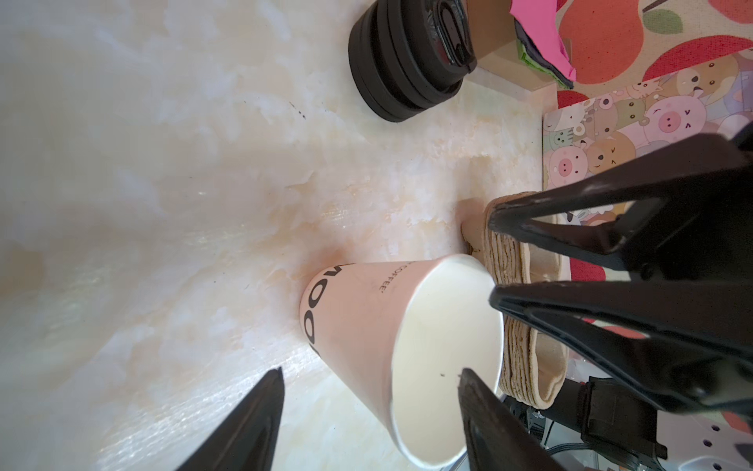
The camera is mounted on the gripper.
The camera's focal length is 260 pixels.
depth of the cup located at <401, 322> (cm) ... 10
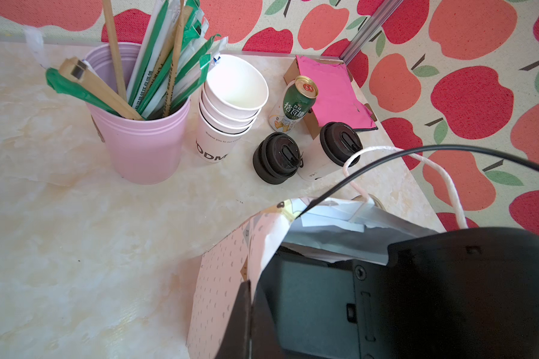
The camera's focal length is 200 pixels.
depth of the can located at <291, 108> (cm) ... 41
